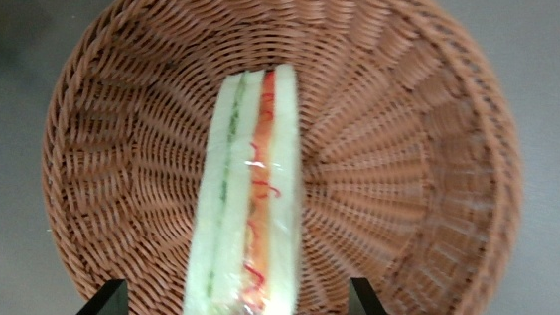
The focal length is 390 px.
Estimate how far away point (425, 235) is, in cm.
26.7
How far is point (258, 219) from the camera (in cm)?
18.2
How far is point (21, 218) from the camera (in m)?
0.316
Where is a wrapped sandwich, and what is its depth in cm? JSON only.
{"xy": [249, 213], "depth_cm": 18.3}
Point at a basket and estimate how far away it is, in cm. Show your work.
Location: (406, 144)
Edge pixels: (43, 157), (518, 157)
Apparent size = 518 - 43 = 475 px
Actual size ≈ 28.9 cm
Depth = focal length × actual size / apparent size = 390 × 28.9 / 475 = 23.7 cm
